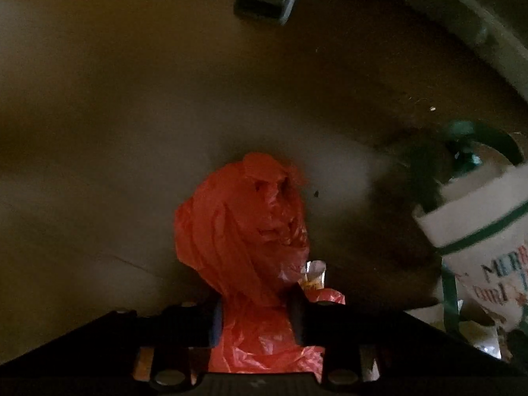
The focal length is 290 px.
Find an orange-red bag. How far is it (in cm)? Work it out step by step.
Position in the image: (240, 232)
Opposite edges: (199, 273), (305, 261)
Span in the image = sqrt((305 - 199)^2 + (273 - 261)^2) = 107 px
Physical span ≈ 4.5 cm
Distance from the camera = focal length * physical span / span in the image = 290 * 4.5 / 107 = 12.2 cm
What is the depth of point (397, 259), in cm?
18.4
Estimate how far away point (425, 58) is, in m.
0.151
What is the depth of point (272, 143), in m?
0.165
